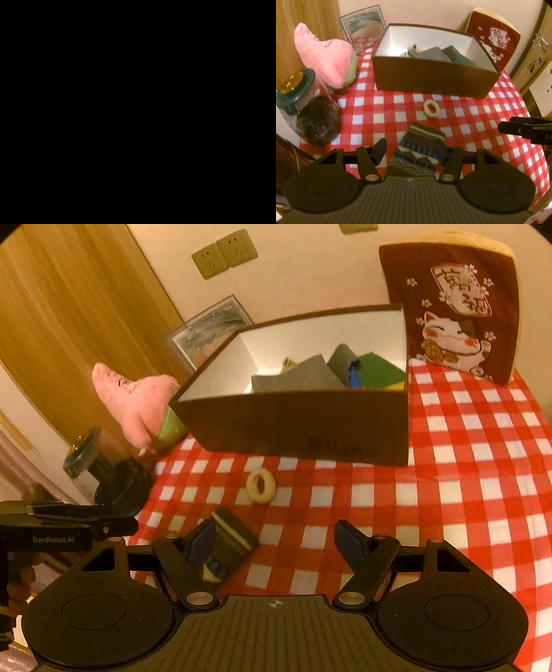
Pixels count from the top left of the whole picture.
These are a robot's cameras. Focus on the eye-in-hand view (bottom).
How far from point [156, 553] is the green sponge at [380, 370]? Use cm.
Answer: 38.7 centimetres
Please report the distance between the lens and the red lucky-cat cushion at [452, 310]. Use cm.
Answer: 27.0 centimetres
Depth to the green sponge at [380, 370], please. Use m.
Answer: 0.359 metres
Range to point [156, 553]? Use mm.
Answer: 80 millimetres
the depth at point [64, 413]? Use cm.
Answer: 38.2 centimetres
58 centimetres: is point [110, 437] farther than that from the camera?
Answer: no
